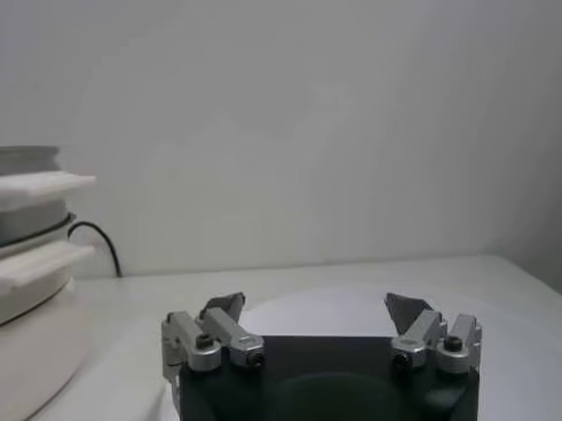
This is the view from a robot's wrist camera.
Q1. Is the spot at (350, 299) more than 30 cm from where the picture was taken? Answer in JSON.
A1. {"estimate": true}

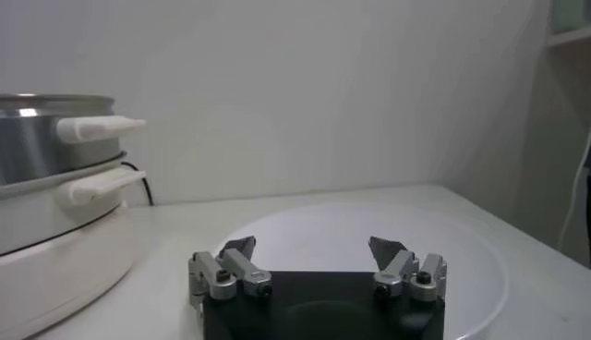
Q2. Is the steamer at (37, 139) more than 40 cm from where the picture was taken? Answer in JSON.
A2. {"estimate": false}

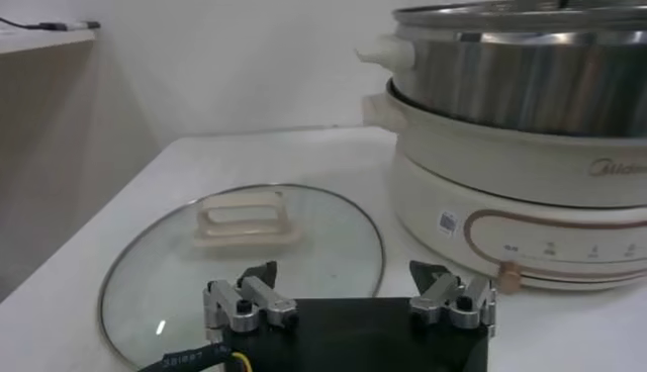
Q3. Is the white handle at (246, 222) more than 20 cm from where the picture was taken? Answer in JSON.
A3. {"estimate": true}

